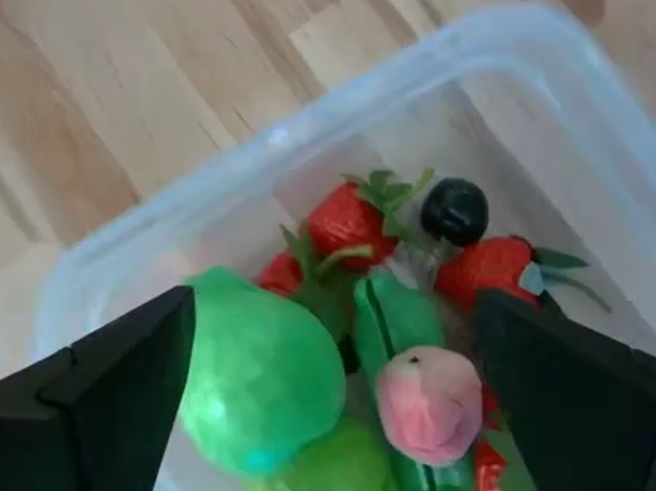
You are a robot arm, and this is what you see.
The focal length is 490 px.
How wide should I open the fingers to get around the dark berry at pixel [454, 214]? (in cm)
It measures about 2.2 centimetres.
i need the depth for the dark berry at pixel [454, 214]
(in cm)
Close to 17.1 centimetres.
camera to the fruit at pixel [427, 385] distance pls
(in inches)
It's 5.4 inches away.
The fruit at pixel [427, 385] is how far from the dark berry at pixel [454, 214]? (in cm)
approx 6.2 centimetres
